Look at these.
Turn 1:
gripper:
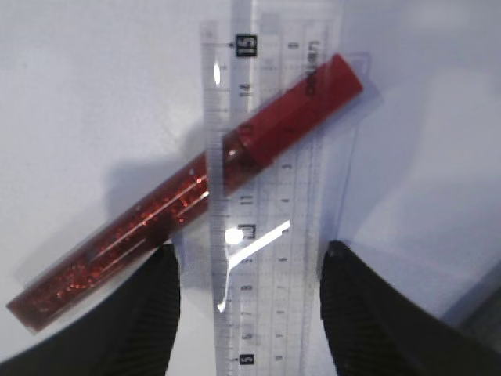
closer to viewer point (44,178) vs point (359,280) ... point (359,280)
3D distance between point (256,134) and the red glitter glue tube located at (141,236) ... 4.7cm
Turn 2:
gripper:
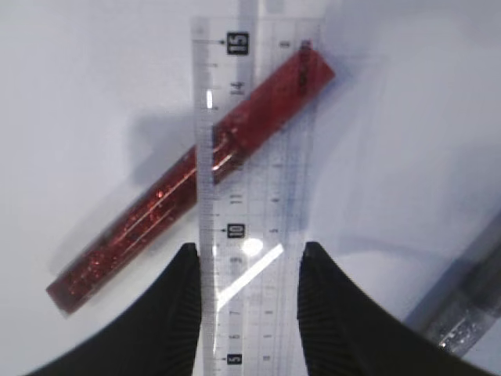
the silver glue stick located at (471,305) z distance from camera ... 12.7cm
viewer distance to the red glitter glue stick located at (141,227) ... 12.8cm
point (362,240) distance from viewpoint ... 13.3cm
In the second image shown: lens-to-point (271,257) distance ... 12.4cm
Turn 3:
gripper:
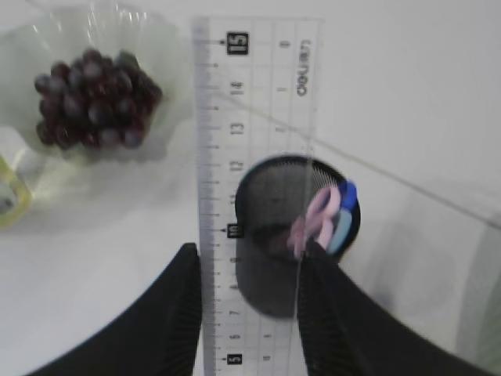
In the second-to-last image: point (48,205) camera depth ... 13.9cm
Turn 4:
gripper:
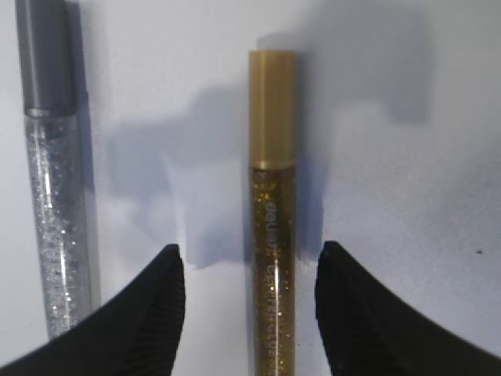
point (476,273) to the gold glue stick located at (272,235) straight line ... 6.9cm
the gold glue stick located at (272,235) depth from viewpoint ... 11.4cm
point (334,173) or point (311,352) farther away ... point (311,352)
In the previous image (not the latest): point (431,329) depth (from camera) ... 31.0cm
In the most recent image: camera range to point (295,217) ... 11.7cm
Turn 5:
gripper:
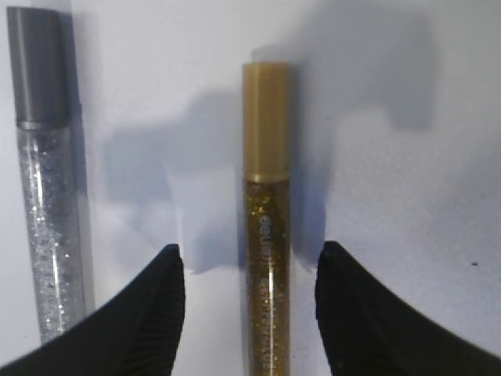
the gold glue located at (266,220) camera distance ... 11.1cm
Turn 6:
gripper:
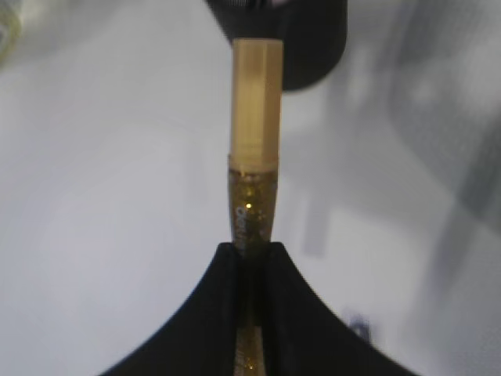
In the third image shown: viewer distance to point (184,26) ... 53.9cm
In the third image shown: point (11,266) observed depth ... 33.2cm
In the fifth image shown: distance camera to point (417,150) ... 11.3cm
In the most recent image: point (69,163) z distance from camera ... 30.4cm
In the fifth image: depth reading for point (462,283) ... 12.5cm
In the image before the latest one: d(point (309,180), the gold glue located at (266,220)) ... 1.9cm
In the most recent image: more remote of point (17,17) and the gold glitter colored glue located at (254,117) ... point (17,17)
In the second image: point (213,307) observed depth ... 13.2cm
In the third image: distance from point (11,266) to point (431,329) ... 35.4cm
